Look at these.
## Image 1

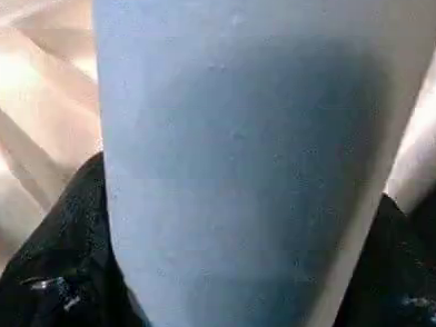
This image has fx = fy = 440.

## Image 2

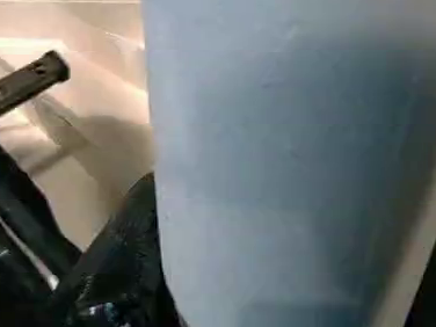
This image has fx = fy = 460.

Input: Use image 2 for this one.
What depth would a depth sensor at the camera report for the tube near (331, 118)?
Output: 49 millimeters
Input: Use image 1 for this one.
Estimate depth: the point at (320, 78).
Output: 49 millimeters
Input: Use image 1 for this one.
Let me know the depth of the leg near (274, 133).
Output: 52 millimeters
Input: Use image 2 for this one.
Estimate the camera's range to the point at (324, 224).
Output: 56 millimeters
